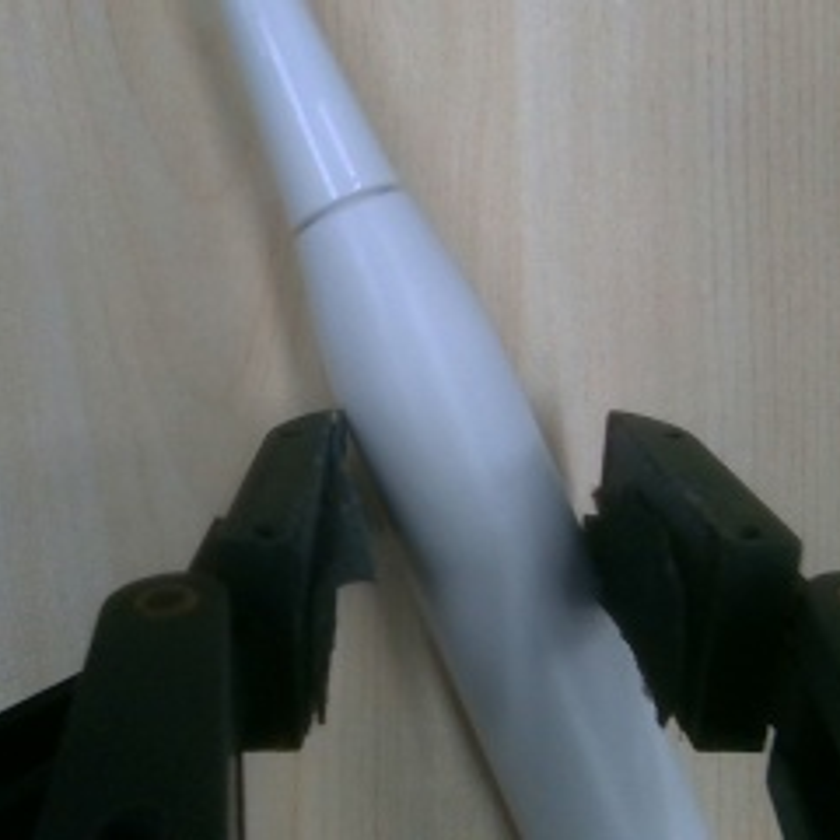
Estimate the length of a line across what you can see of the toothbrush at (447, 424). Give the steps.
Actual size: about 2.0 cm
Endpoints: (367, 458), (522, 393)
Size in pixels = sqrt((522 - 367)^2 + (458 - 393)^2) = 168 px
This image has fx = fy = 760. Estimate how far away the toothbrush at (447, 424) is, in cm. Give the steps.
Distance from the camera = focal length * actual size / size in pixels = 760 * 2.0 / 168 = 9.0 cm
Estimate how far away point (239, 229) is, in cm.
10.9
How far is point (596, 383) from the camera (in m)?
0.118
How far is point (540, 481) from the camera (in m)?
0.089
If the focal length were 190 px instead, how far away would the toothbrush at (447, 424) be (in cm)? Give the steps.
Distance from the camera = focal length * actual size / size in pixels = 190 * 2.0 / 168 = 2.3 cm
